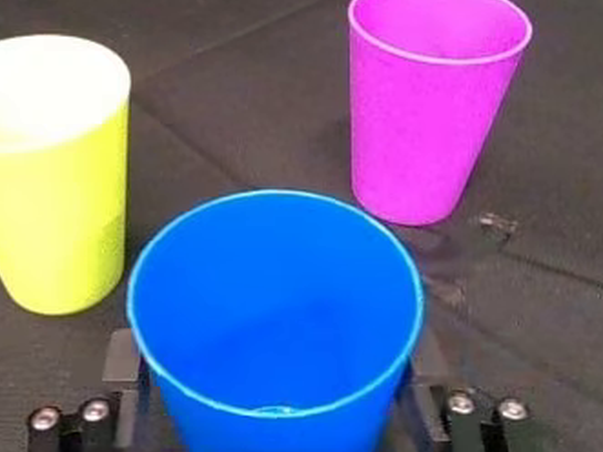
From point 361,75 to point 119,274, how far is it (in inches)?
4.49

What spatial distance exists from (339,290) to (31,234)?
0.312 feet

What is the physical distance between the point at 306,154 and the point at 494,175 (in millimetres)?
82

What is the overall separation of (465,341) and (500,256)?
0.046 m

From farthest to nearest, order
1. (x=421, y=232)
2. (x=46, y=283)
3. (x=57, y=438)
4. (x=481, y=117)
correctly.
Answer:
(x=421, y=232) > (x=481, y=117) > (x=46, y=283) > (x=57, y=438)

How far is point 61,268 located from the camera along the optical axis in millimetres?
230

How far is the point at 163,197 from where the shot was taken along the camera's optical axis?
297 mm

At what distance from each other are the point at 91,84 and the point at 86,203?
0.043 metres

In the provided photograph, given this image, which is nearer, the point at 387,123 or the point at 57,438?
the point at 57,438

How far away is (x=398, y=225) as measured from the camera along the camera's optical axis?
11.63 inches

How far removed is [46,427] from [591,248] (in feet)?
0.726

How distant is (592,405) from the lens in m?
0.242

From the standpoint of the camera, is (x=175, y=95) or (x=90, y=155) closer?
(x=90, y=155)

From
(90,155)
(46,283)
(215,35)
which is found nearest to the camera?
(90,155)

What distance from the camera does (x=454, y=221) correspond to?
0.983ft

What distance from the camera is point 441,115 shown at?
0.250 meters

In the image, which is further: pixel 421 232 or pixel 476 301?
pixel 421 232

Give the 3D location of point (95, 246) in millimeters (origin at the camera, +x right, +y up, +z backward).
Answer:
(-67, -7, -230)

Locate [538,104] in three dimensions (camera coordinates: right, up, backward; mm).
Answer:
(117, 61, -366)

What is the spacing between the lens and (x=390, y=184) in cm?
28.2

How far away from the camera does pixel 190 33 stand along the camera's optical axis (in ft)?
1.310

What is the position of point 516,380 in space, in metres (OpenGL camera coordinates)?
(0.069, -0.049, -0.246)

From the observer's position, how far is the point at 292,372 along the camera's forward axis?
0.711 ft
